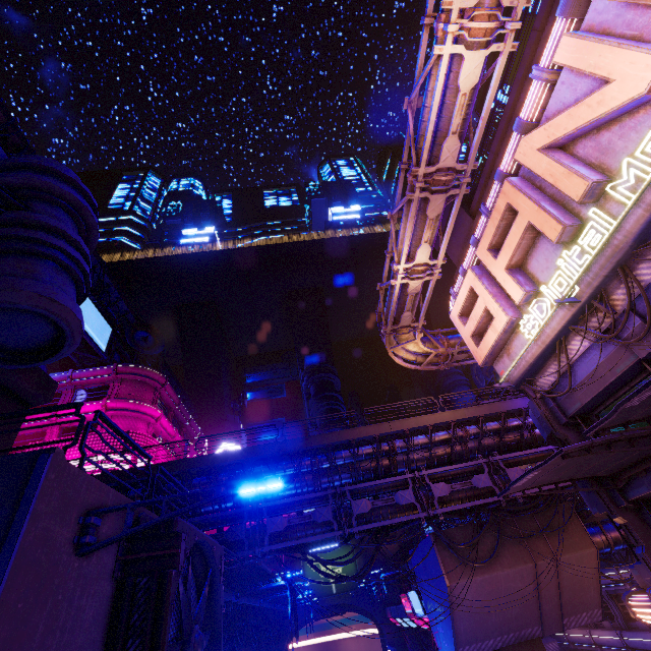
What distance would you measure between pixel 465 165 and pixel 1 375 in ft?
59.6

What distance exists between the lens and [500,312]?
13281mm

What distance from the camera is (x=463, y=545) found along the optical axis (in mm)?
18406

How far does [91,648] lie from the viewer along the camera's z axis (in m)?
5.09

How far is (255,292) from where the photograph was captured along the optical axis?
74125mm

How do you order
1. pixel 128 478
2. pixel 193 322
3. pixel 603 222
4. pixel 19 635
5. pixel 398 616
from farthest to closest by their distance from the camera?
pixel 193 322 → pixel 398 616 → pixel 128 478 → pixel 603 222 → pixel 19 635

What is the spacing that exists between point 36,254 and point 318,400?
2104 inches

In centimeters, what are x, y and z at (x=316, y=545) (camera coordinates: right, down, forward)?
(-50, 1280, 1892)

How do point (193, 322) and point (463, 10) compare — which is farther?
point (193, 322)

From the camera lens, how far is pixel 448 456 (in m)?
20.0

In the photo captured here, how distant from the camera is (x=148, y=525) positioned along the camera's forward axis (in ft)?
17.4

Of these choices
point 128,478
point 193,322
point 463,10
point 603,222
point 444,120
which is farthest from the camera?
point 193,322

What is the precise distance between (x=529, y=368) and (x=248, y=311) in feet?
230

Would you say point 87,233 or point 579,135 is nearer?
point 579,135

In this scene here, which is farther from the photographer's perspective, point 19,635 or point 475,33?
point 475,33

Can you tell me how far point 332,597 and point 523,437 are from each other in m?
38.4

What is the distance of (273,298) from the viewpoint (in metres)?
76.2

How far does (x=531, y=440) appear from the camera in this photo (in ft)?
72.7

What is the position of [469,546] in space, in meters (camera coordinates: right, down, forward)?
(8.28, 12.72, 18.72)

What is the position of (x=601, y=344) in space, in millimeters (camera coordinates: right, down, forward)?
(8935, 609, 10531)

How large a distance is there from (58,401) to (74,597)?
41.1 m

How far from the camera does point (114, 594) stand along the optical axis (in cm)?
584

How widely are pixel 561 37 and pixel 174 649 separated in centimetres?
1749
